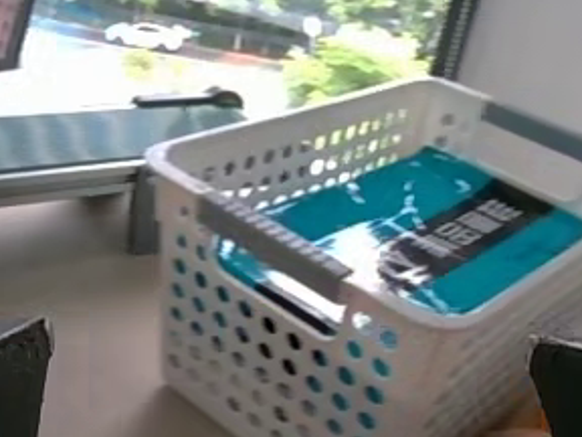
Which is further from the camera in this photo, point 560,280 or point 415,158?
point 415,158

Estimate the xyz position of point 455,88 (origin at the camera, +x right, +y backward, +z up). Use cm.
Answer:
(10.6, -53.7, 8.3)

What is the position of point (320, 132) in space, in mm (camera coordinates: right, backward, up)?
(16, -457, 47)

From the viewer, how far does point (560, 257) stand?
13.64 inches

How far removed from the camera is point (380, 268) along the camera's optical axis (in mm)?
403

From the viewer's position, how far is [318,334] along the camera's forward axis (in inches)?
12.84

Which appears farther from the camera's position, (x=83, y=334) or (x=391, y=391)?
(x=83, y=334)

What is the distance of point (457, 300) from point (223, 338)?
0.370ft

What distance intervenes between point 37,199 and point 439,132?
0.26 metres

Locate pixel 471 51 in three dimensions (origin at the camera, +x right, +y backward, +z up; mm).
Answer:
(167, -780, 153)

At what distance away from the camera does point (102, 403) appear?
0.38 metres

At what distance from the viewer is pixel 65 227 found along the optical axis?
525 millimetres

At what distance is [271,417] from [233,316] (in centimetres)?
5.0

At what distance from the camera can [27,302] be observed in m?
0.44

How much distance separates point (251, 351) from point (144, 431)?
0.07 metres

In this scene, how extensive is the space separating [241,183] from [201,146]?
0.04 metres

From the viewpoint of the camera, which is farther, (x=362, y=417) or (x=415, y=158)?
(x=415, y=158)

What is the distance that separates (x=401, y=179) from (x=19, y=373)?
0.41 m

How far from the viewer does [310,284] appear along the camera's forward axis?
1.002ft

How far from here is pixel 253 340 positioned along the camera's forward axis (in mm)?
351

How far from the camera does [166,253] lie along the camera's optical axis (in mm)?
373
